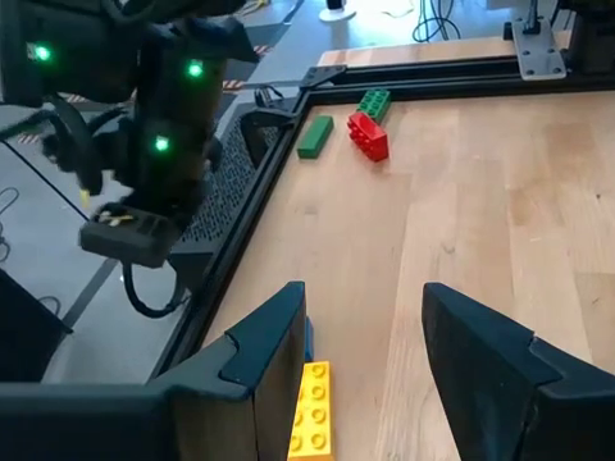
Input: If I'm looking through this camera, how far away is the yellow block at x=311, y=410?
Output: ~279 mm
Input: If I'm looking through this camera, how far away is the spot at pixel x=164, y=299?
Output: ~1508 mm
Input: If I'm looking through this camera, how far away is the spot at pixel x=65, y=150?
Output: ~299 mm
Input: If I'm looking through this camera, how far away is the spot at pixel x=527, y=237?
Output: ~360 mm
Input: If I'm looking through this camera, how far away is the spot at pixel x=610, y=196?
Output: ~369 mm
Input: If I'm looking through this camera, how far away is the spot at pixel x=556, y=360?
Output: ~63 mm
